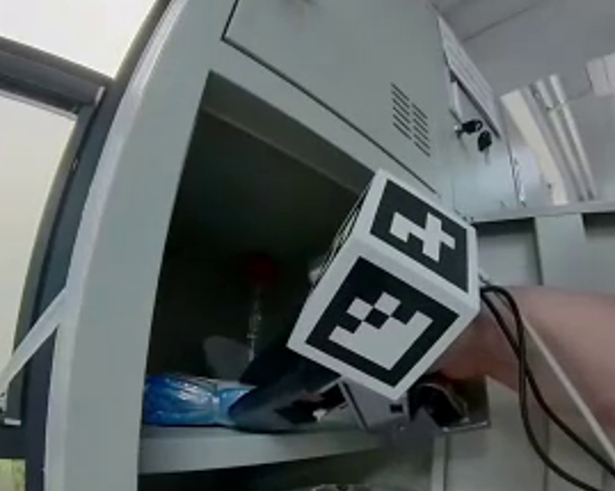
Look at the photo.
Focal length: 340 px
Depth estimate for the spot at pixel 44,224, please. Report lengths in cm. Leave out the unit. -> 69
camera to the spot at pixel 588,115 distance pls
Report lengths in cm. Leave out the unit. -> 415
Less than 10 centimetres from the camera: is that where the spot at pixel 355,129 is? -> No.
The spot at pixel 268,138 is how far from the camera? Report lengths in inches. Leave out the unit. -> 10
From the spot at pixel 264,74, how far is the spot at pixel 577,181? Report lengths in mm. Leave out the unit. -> 6908
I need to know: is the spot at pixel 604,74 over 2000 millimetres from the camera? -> Yes.
